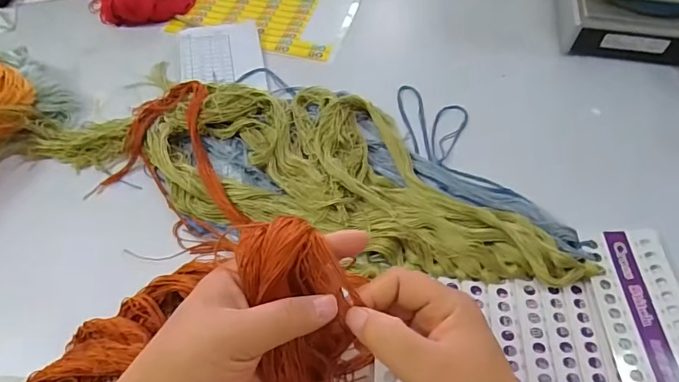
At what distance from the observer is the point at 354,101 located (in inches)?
21.47

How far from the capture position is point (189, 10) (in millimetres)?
674

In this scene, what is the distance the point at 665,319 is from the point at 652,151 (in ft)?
0.855

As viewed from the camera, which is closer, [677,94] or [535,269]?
[535,269]

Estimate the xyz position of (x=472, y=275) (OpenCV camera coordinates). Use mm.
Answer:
(128, 82, 431)

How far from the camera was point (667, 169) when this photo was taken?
1.875 ft

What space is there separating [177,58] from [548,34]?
52.7 centimetres

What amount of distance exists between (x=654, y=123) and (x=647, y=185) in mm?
84

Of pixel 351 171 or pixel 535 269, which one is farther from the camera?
pixel 351 171

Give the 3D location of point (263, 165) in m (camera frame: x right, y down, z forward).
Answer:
(-0.086, -0.028, 0.503)

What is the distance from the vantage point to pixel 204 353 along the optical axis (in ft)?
0.717

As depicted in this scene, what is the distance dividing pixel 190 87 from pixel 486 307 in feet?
1.406

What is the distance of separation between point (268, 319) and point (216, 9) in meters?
0.596

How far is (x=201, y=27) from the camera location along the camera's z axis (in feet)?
2.094

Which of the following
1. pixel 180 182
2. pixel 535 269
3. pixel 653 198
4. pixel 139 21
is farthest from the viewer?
pixel 139 21

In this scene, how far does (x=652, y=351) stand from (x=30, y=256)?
0.606 meters

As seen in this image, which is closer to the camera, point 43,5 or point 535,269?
point 535,269

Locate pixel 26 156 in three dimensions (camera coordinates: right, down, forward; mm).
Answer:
(-367, -40, 524)

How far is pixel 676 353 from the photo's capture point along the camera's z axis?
0.398 metres

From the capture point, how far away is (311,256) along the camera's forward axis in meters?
0.252

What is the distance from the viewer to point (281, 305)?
230 millimetres

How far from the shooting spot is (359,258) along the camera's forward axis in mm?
454

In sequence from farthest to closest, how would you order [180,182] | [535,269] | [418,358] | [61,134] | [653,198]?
[653,198] > [61,134] > [180,182] > [535,269] > [418,358]
